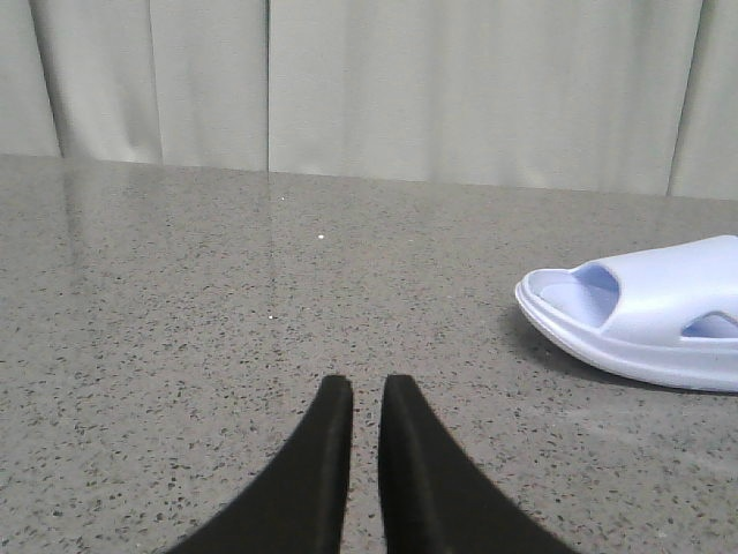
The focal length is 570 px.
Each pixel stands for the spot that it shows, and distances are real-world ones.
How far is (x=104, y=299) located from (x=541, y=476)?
26.4 centimetres

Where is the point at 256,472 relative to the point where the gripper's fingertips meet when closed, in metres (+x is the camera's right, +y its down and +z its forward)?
(-0.043, 0.051, 0.105)

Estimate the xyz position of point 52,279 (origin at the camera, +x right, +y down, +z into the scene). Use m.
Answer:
(-0.203, 0.016, 0.367)

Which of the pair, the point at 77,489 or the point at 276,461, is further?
the point at 77,489

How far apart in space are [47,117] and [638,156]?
2.121ft

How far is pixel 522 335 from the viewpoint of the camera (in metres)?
0.330

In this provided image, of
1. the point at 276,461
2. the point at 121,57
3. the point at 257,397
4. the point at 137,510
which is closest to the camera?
the point at 276,461

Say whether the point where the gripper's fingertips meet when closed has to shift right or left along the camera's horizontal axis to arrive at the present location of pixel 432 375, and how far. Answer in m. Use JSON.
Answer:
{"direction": "right", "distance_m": 0.032}

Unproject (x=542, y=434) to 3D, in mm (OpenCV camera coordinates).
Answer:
(76, 79, 250)

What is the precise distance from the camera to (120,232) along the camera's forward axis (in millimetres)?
448

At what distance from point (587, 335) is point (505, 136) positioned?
373mm

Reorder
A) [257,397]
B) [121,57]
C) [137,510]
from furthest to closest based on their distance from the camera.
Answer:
1. [121,57]
2. [257,397]
3. [137,510]

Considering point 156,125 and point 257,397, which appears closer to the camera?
point 257,397

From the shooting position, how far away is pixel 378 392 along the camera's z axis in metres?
0.271

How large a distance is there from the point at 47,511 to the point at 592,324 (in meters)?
0.249

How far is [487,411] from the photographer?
0.862ft

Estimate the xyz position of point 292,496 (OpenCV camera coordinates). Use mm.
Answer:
(-10, 30, 71)

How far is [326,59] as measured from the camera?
57.9cm

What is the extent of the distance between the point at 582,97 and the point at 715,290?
36.2 centimetres

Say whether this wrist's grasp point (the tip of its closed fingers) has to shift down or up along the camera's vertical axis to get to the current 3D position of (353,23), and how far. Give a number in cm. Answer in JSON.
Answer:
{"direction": "up", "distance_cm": 26.1}

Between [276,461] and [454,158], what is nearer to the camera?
[276,461]

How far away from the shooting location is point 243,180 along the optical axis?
0.598m

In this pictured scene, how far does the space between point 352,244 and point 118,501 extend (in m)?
0.271

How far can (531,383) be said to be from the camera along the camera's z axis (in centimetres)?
28.6

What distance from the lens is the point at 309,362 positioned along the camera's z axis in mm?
292

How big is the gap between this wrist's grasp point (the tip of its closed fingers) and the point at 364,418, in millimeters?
144

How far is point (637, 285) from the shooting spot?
0.968 ft
